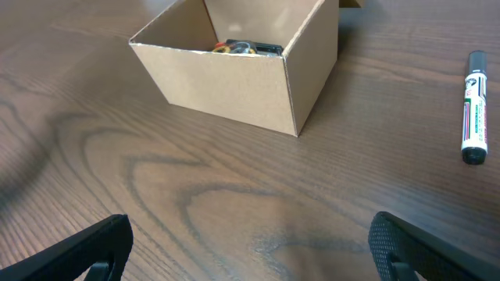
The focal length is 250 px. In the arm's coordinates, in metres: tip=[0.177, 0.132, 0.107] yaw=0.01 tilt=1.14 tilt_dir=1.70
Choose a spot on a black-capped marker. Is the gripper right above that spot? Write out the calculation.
Black-capped marker: pixel (474, 135)
Where the gripper would land: below the picture
Gap right in the picture ≈ 0.162 m
Gap up in the picture ≈ 0.101 m
Picture right, in the arm's axes = (cos(yaw), sin(yaw)) = (cos(0.01), sin(0.01)) = (1.000, 0.010)
Picture up, in the arm's axes = (-sin(yaw), cos(yaw)) = (-0.010, 1.000)
Move = gap right · picture right + gap up · picture up = 0.162 · (1.000, 0.010) + 0.101 · (-0.010, 1.000) = (0.161, 0.103) m
New position = tip + move = (0.177, 0.132) + (0.161, 0.103) = (0.338, 0.235) m
Length of the move = √(0.161² + 0.103²) = 0.191 m
Lined up (within 0.02 m)? 0.191 ≥ 0.02, so no
